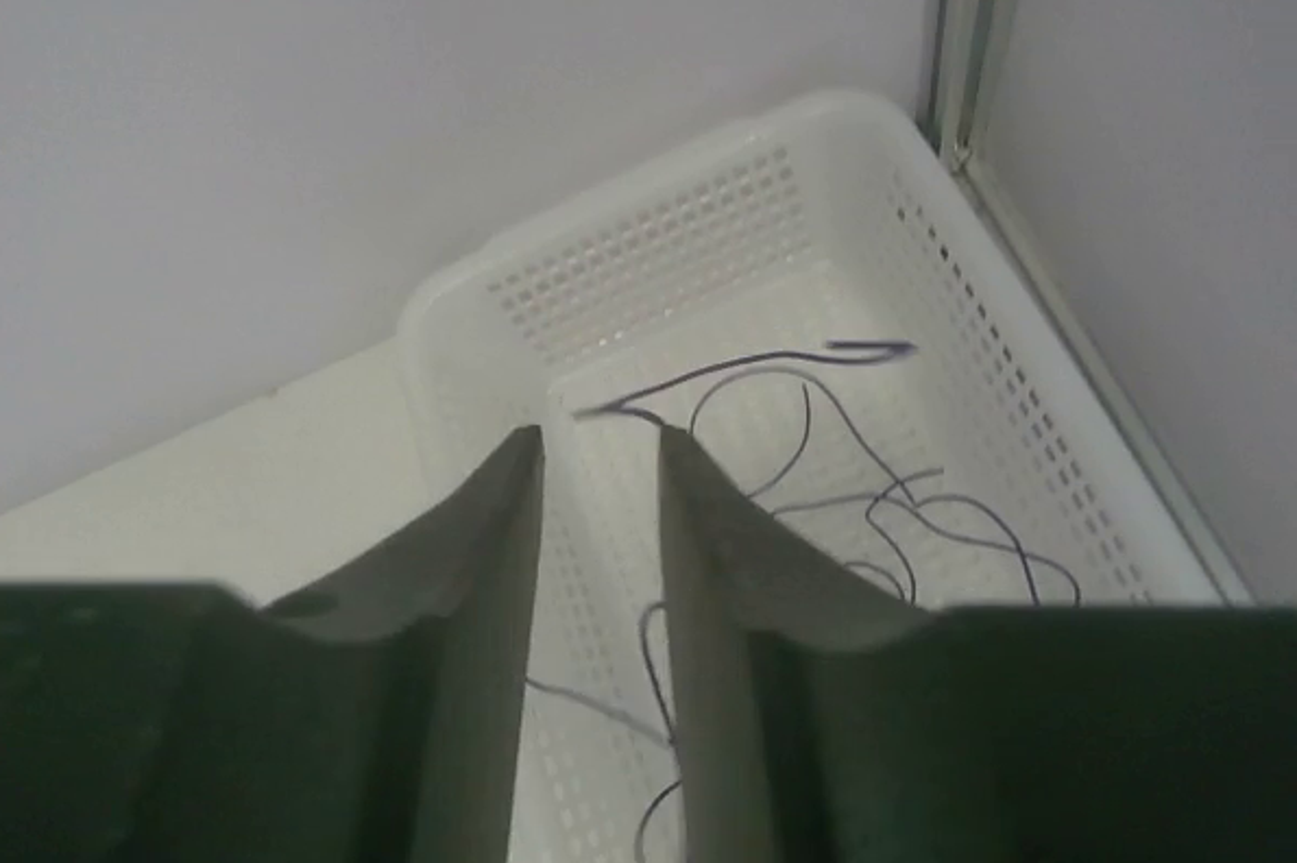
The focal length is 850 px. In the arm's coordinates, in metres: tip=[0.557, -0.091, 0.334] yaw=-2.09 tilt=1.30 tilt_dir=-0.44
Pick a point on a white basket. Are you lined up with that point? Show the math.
White basket: at (809, 225)
Going straight down, the gripper lands at: (780, 618)
Offset right in the picture ≈ 0.034 m
Offset up in the picture ≈ 0.202 m
Picture right, in the arm's axes = (cos(yaw), sin(yaw)) = (cos(-2.09), sin(-2.09)) = (-0.496, -0.868)
Picture up, in the arm's axes = (-sin(yaw), cos(yaw)) = (0.868, -0.496)
Move = offset right · picture right + offset up · picture up = 0.034 · (-0.496, -0.868) + 0.202 · (0.868, -0.496) = (0.158, -0.130) m
Target = tip + move = (0.557, -0.091) + (0.158, -0.130) = (0.715, -0.221) m
Length of the move = √(0.158² + (-0.130)²) = 0.205 m
Lined up (within 0.02 m)? 0.205 ≥ 0.02, so no
